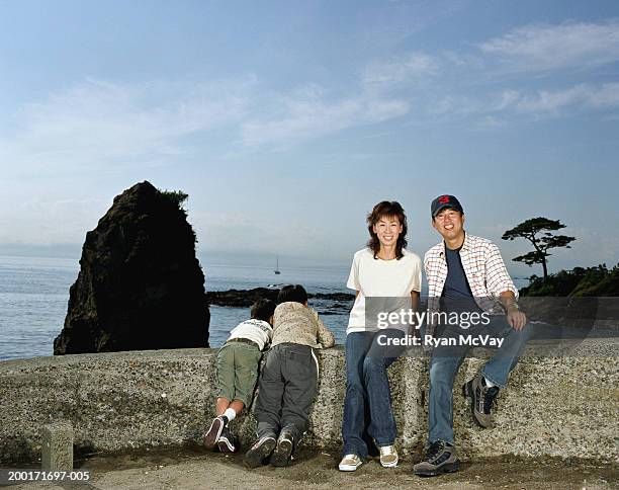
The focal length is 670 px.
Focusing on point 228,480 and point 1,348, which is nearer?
point 228,480

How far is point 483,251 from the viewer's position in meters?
4.17

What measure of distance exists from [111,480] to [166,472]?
0.31m

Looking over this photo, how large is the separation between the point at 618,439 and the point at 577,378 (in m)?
0.43

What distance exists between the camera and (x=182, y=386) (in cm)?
437

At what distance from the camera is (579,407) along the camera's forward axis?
162 inches

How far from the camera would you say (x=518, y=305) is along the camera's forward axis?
13.6 ft

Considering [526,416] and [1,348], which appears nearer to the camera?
[526,416]

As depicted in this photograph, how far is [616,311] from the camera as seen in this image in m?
6.32

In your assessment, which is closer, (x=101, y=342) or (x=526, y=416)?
(x=526, y=416)

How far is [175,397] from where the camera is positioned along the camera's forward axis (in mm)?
4371

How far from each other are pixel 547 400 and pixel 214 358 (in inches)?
83.2

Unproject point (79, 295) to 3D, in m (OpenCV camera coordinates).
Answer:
(-13.67, 2.97, 40.00)

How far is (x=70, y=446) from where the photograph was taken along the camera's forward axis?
12.8 feet

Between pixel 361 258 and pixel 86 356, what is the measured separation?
1.91 m

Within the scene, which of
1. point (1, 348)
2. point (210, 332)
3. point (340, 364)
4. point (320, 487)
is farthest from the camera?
point (210, 332)

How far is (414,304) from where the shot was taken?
14.1 ft

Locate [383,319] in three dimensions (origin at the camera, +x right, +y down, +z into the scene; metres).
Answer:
(0.47, 0.47, 4.30)

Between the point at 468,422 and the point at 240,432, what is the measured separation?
1471 millimetres

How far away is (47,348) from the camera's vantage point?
39.2 meters

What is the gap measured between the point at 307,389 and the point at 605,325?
3.02 meters

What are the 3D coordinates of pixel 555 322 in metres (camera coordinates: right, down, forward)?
(1.86, 0.58, 5.08)

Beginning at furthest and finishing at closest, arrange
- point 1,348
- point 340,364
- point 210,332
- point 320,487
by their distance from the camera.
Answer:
point 210,332 > point 1,348 > point 340,364 > point 320,487
